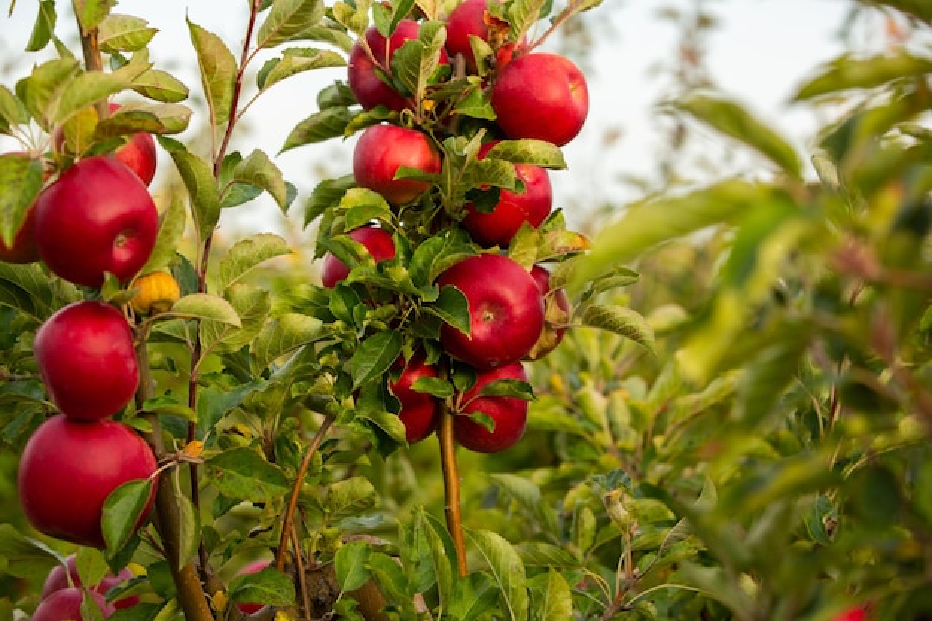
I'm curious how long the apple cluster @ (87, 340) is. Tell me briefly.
21.7 centimeters or so.
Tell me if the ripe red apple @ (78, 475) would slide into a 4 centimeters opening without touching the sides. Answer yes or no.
No.
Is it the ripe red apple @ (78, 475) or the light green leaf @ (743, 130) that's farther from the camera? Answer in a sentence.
The ripe red apple is the more distant one.
